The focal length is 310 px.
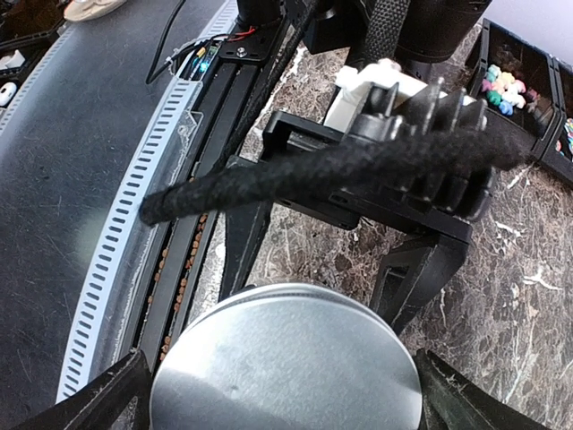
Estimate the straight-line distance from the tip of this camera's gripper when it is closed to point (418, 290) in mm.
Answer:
73

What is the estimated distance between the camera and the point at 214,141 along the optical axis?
0.34 metres

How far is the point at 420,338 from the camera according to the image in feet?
0.82

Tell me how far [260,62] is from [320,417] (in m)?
0.40

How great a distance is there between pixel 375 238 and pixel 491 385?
20.1cm

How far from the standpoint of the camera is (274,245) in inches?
11.44

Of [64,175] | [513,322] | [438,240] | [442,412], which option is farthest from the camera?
[64,175]

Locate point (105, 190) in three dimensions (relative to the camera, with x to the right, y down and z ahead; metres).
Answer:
(-0.202, -0.029, 0.320)

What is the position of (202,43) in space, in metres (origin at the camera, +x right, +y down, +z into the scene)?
(-0.112, -0.255, 0.399)

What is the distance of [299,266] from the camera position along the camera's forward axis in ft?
0.93

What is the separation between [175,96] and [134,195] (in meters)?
0.14

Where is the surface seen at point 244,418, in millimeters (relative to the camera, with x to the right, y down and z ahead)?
(-10, 63, 80)

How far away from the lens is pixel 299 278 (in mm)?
278

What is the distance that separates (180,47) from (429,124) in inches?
18.07

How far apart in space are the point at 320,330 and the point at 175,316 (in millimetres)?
230

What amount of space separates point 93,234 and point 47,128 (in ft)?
0.73

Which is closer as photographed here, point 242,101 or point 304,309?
point 304,309

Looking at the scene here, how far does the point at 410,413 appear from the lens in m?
0.08

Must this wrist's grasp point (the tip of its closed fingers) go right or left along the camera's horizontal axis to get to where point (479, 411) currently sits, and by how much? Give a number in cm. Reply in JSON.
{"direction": "right", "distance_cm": 4.9}

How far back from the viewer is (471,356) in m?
0.24

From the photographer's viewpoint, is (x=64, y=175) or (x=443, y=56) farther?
(x=64, y=175)

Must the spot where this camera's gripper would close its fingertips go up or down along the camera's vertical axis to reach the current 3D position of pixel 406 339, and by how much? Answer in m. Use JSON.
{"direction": "down", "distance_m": 0.062}

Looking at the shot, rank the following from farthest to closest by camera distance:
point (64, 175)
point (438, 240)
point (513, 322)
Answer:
point (64, 175) → point (513, 322) → point (438, 240)

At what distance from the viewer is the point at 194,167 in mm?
330

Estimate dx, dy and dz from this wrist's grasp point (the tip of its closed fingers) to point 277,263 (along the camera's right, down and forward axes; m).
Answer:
(-0.001, -0.007, 0.191)

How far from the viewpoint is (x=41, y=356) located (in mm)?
253

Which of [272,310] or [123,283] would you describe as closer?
[272,310]
